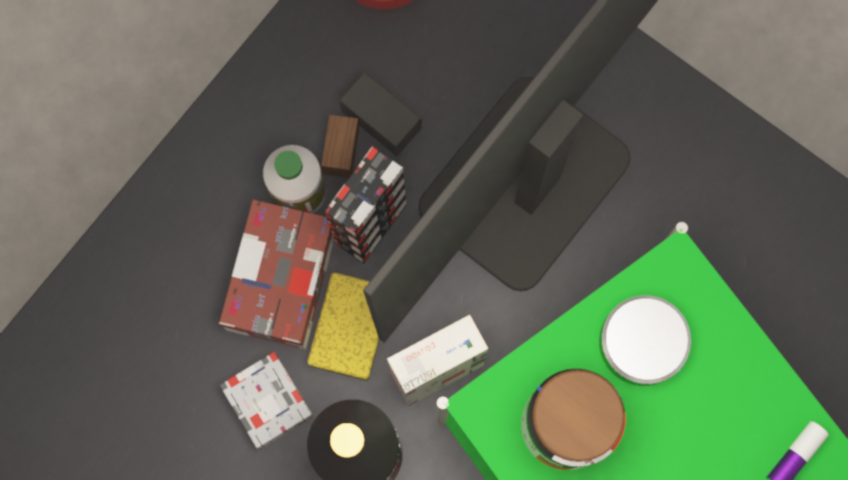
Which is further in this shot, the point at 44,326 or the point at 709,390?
the point at 44,326

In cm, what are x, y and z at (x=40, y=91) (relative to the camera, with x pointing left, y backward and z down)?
(72.4, -266.6, -28.0)

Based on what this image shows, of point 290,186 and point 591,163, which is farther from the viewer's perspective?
point 591,163

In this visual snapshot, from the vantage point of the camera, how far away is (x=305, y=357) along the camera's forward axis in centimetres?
162.5

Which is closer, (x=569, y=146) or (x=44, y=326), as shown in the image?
(x=569, y=146)

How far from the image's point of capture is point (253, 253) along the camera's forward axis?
1.585 metres

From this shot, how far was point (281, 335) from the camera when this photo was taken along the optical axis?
5.141 feet

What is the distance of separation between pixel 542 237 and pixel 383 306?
40.6cm

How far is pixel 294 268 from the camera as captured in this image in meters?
1.581

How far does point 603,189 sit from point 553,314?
0.518ft

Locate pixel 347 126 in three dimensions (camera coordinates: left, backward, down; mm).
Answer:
(88, -1633, -131)

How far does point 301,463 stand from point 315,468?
9.43 inches

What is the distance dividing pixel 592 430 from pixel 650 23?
1.580m

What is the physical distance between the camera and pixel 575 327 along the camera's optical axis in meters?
1.387

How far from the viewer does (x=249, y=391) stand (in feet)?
5.211

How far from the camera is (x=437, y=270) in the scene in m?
1.453

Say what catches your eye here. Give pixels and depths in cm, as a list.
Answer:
- block (381,114): 163.2 cm
- box (367,205): 146.9 cm

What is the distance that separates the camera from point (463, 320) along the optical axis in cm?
145.7
